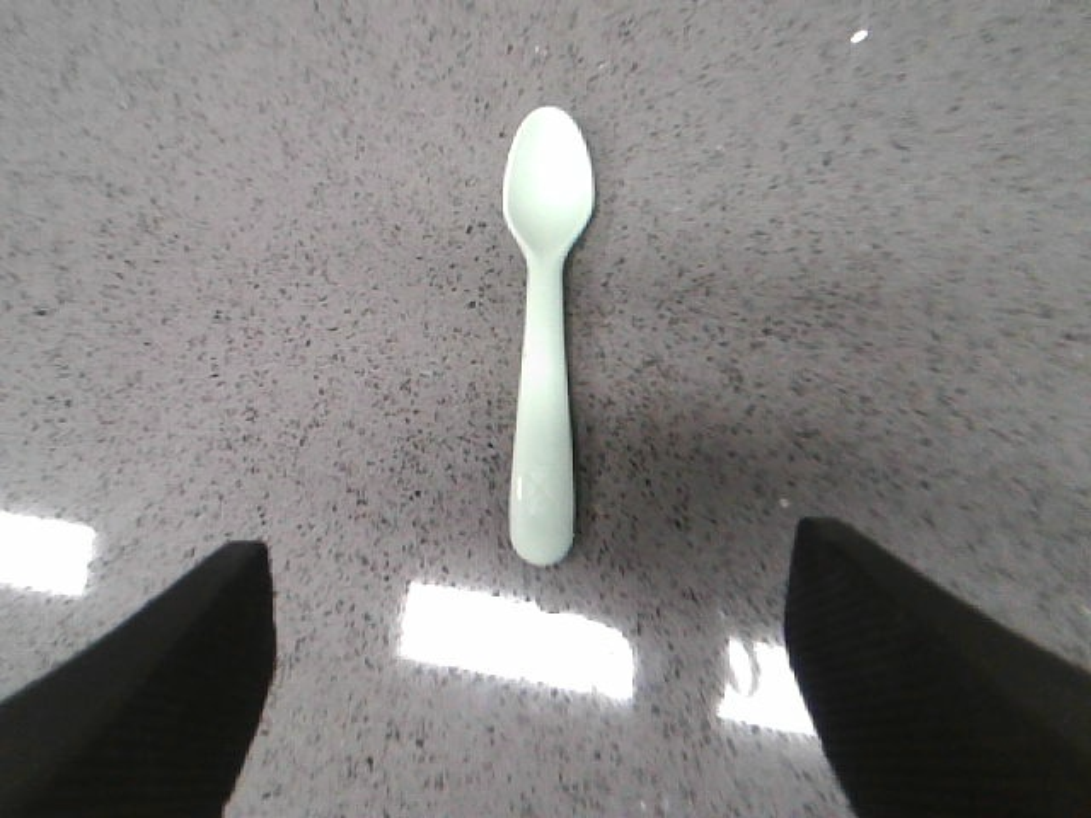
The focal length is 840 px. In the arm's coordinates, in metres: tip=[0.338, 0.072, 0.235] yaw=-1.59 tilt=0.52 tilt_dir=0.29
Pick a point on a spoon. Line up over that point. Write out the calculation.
Spoon: at (548, 174)
Going straight down, the gripper lands at: (601, 518)
Error right in the picture ~ -0.019 m
Error up in the picture ~ 0.121 m
Picture right, in the arm's axes = (cos(yaw), sin(yaw)) = (cos(-1.59), sin(-1.59)) = (-0.019, -1.000)
Picture up, in the arm's axes = (-sin(yaw), cos(yaw)) = (1.000, -0.019)
Move = error right * picture right + error up * picture up = -0.019 * (-0.019, -1.000) + 0.121 * (1.000, -0.019) = (0.121, 0.017) m
Target = tip + move = (0.338, 0.072) + (0.121, 0.017) = (0.459, 0.089) m
Distance to move = sqrt(0.121**2 + 0.017**2) = 0.122 m
Lined up before moving (within 0.02 m)? 0.122 >= 0.02, so no
